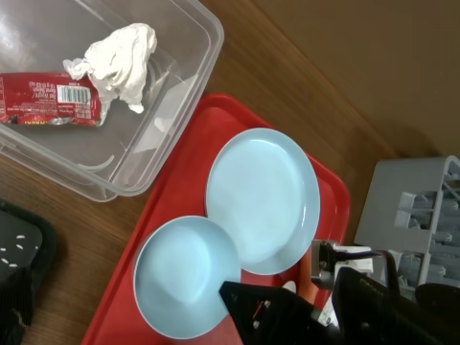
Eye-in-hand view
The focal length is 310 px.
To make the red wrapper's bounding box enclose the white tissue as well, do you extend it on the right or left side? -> Right.
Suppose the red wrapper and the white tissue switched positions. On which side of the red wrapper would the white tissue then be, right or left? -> Left.
